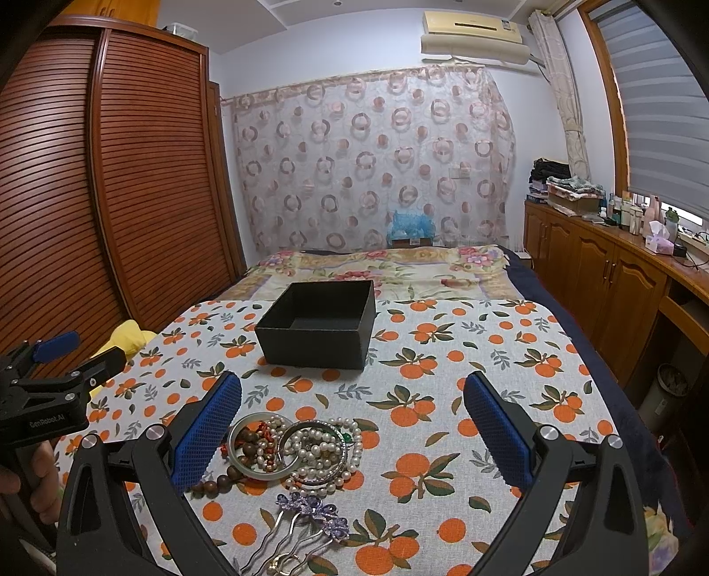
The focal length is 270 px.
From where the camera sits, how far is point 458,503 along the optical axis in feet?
0.502

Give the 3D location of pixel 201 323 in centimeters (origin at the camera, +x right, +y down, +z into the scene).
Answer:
(-28.1, 4.5, 45.2)

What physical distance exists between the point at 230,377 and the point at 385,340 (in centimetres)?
27.0

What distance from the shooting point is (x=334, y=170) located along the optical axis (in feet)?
6.555

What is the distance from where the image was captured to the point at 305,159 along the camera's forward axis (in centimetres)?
198.2

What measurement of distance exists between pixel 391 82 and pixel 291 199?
50.67 inches

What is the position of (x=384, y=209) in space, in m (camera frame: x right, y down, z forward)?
(0.256, -0.714, 2.095)

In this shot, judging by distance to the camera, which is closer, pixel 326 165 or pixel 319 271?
pixel 319 271

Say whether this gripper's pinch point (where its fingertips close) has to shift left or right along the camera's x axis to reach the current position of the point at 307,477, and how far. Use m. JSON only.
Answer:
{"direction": "left", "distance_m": 0.038}

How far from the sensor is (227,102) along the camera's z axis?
1.789m

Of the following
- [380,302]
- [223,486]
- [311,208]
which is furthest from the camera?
[311,208]

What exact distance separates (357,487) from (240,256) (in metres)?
2.397

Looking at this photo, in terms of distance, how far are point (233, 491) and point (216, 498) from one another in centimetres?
1.9

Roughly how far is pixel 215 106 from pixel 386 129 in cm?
148.2

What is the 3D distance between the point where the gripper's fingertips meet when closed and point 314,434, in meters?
0.118

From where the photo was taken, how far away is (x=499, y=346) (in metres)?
0.308

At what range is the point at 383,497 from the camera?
6.69 inches

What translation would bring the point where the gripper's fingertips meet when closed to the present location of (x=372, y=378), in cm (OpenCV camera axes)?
(2.1, 5.2, 16.5)

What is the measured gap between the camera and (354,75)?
63.36 inches

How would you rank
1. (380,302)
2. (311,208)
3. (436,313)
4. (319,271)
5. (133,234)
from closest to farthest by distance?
(436,313) → (380,302) → (133,234) → (319,271) → (311,208)

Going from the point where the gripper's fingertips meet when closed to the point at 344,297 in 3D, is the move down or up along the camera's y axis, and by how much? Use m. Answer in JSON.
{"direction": "up", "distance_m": 0.040}

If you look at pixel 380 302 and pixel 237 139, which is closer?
pixel 380 302

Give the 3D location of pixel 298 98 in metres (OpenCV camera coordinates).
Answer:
(-0.441, -1.632, 1.746)

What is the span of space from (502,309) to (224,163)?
2.352 metres

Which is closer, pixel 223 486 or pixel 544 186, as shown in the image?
pixel 223 486

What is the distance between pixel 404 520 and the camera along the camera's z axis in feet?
0.491

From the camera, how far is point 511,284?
1.050 meters
